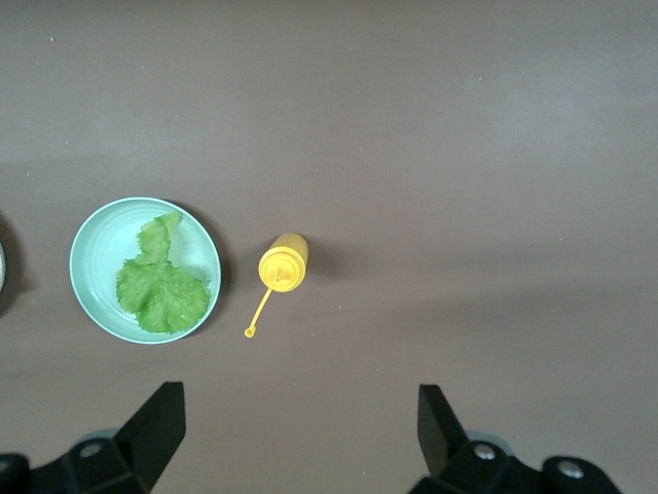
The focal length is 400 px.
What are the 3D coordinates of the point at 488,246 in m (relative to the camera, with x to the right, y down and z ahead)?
(0.217, -0.003, 0.548)

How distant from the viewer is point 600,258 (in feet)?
1.81

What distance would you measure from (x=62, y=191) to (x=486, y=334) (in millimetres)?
619

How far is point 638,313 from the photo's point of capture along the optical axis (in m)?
0.57

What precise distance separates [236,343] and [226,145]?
274 millimetres

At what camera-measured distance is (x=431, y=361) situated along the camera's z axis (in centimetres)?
57.5

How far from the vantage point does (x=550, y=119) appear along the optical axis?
52.1cm

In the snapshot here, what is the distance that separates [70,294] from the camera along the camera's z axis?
55.4cm

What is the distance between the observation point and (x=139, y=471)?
115mm

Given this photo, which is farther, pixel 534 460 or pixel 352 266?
pixel 534 460

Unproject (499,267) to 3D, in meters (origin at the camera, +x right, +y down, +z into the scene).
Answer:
(0.233, 0.026, 0.553)

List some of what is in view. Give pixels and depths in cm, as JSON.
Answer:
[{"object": "mint-green plate", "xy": [98, 243], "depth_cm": 53.1}]

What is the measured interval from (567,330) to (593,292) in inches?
2.58

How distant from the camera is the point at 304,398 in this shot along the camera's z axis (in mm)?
583

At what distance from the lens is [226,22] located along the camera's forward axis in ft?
1.63

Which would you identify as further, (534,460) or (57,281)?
(534,460)

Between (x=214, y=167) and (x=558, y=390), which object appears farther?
(x=558, y=390)

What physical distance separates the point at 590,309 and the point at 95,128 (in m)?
0.72
